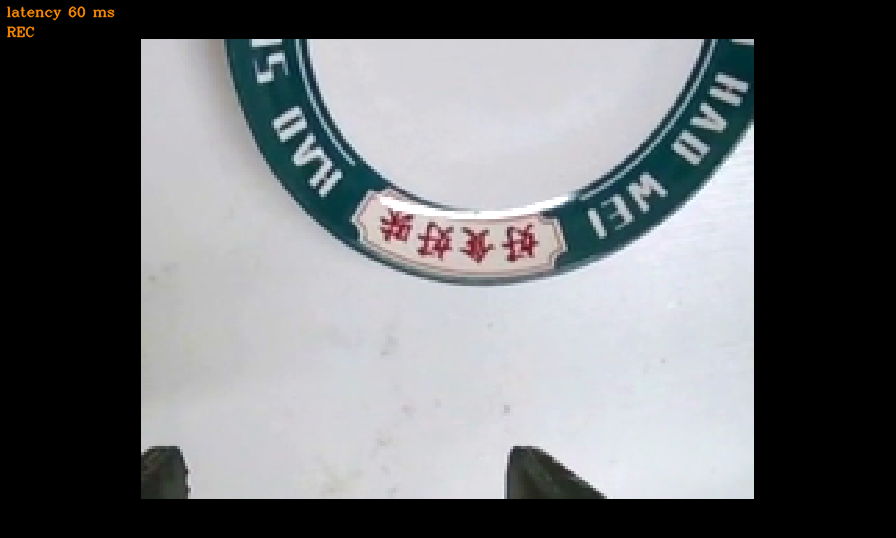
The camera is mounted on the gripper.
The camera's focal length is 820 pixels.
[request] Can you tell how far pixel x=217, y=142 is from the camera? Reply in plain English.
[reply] Measured from the camera, pixel x=217, y=142 is 0.281 m away.
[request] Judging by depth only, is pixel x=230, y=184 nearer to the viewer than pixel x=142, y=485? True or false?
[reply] False
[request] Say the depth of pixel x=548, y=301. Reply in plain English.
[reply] As far as I can tell, pixel x=548, y=301 is 0.337 m from the camera.
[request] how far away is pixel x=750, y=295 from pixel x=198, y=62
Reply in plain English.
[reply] The distance separating pixel x=198, y=62 and pixel x=750, y=295 is roughly 0.238 m.
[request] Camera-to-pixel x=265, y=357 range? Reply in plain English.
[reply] As far as I can tell, pixel x=265, y=357 is 0.323 m from the camera.
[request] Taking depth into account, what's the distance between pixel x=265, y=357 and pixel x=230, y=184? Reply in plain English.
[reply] A string stretched from pixel x=265, y=357 to pixel x=230, y=184 would measure 0.074 m.
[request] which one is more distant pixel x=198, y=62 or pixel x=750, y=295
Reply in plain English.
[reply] Between pixel x=198, y=62 and pixel x=750, y=295, the greater distance from the camera belongs to pixel x=750, y=295.
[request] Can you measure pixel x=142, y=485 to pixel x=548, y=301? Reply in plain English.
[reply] Pixel x=548, y=301 lies at a distance from pixel x=142, y=485 of about 0.238 m.
